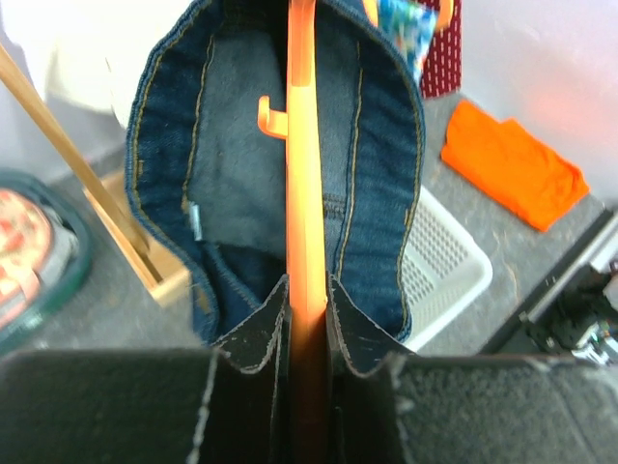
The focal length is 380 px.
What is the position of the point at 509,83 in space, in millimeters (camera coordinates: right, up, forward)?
(426, 327, 820)

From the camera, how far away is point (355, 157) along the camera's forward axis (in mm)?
203

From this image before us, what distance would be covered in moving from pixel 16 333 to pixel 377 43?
610 millimetres

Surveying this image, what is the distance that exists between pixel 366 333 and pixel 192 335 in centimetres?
55.2

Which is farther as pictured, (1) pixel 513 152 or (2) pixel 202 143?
(1) pixel 513 152

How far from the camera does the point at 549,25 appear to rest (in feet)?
2.310

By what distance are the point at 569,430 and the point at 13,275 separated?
0.651 meters

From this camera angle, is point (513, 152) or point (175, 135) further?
point (513, 152)

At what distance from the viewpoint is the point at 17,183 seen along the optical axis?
58.7 cm

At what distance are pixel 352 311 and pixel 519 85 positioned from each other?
2.925 ft

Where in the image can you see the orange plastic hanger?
[307,193]

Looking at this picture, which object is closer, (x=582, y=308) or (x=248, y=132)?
(x=248, y=132)

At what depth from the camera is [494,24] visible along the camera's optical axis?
0.777m

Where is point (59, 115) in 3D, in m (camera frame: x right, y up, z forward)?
(-0.423, 0.195, 0.621)

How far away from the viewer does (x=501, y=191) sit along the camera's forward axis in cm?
73.7

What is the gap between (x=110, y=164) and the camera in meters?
0.709

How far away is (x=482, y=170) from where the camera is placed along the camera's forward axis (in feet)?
2.494

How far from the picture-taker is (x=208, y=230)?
7.74 inches
